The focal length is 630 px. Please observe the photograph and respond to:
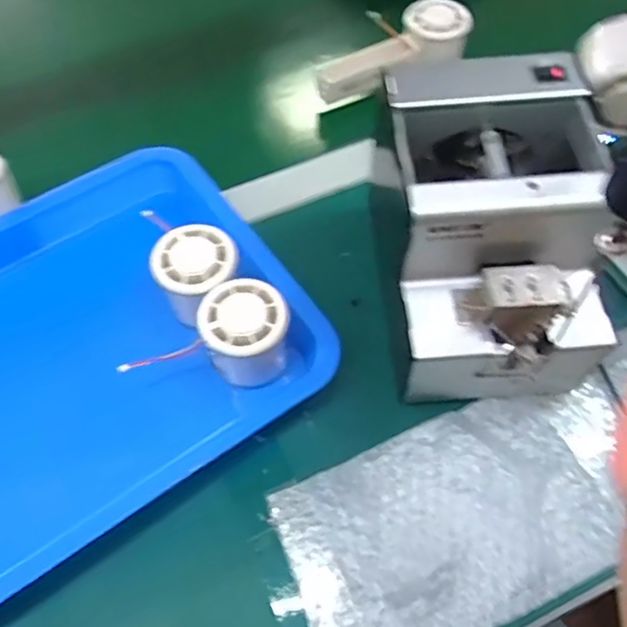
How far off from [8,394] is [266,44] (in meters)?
1.303

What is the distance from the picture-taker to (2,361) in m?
0.459

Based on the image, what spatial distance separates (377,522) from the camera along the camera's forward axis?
15.87 inches

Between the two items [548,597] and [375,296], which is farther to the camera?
[375,296]

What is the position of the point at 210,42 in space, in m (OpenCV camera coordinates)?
(-0.250, -0.656, 1.502)

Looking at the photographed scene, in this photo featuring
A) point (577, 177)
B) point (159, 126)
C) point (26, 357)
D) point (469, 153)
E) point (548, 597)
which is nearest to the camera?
point (577, 177)

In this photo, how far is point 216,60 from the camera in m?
1.518

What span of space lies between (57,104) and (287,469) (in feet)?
4.498

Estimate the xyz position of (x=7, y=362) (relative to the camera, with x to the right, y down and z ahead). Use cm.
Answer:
(-22.5, 3.6, 45.9)

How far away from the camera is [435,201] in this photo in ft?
1.131

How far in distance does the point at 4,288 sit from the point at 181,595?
258mm

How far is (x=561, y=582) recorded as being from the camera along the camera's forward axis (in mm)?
378

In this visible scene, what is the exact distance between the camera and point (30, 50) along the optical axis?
137.0 centimetres

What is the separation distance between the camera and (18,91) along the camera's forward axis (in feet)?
4.719

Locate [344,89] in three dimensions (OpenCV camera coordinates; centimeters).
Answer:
(2.8, -20.0, 55.5)

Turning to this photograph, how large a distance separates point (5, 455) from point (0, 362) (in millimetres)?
67

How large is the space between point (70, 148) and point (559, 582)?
5.049 ft

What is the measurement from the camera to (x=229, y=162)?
1708 millimetres

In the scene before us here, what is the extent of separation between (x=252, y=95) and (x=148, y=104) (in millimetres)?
268

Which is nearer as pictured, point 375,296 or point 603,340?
point 603,340

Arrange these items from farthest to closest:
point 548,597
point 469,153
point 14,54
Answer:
point 14,54, point 469,153, point 548,597

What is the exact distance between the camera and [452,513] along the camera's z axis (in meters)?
0.404

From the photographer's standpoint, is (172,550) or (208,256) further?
(208,256)
